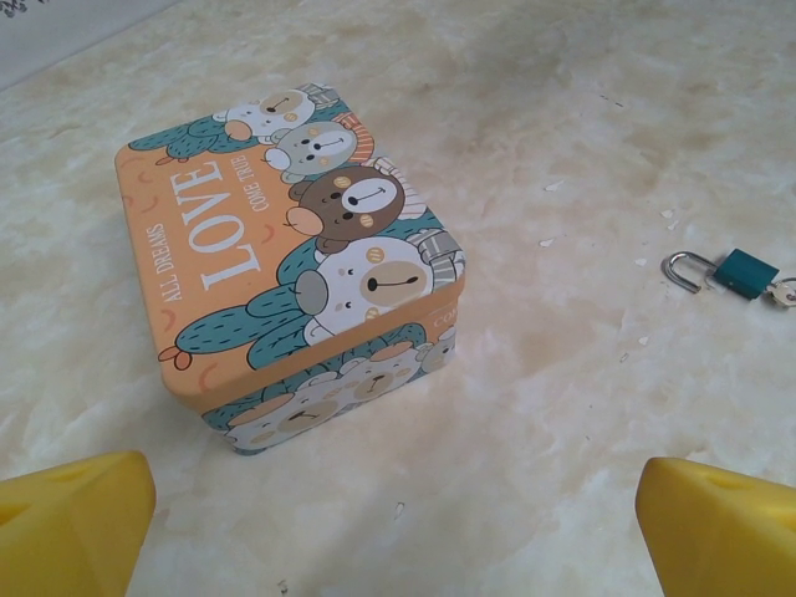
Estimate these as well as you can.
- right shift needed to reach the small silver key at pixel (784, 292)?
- yep
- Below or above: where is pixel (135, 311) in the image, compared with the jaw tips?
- above
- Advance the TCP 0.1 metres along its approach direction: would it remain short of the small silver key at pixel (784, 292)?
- yep
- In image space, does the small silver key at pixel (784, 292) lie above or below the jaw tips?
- above
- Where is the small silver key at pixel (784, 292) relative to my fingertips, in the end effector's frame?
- right: 0.213 metres; down: 0.039 metres; forward: 0.172 metres
